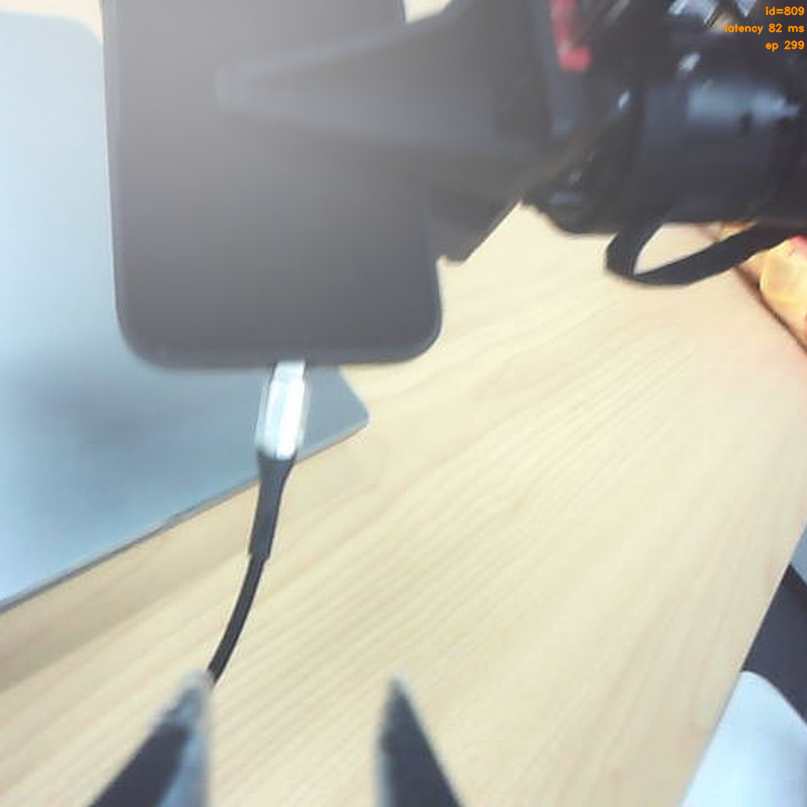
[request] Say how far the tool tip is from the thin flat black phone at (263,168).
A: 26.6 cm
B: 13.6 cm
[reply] B: 13.6 cm
